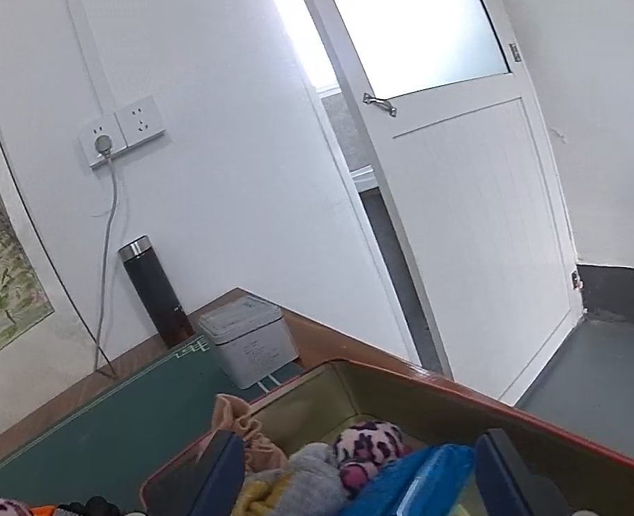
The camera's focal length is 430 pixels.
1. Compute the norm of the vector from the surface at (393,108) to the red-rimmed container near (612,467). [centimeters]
92.2 centimeters.
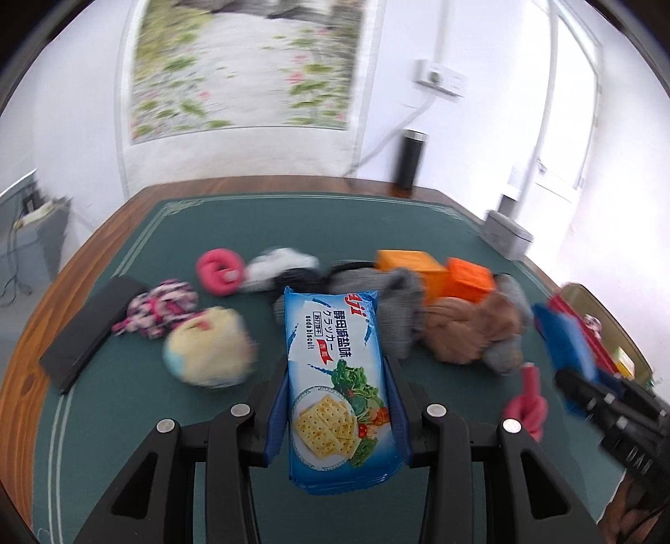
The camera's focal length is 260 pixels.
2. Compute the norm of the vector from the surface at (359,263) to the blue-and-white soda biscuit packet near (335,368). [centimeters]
16.5 centimeters.
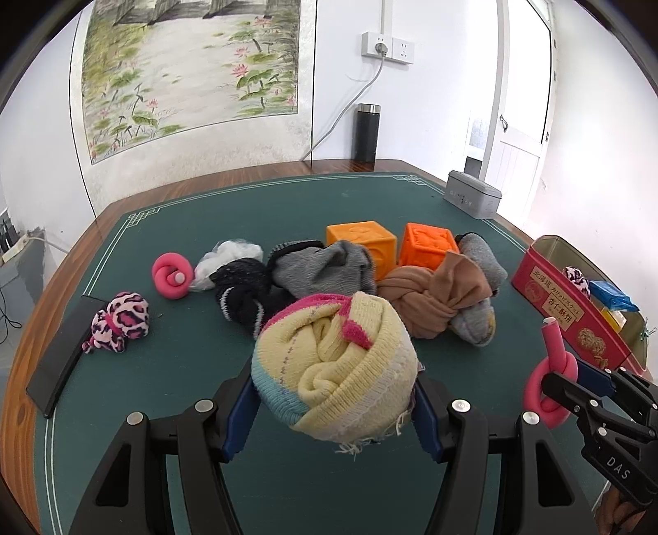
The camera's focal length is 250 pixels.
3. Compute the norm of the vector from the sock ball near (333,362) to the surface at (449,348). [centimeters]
16.6 centimeters.
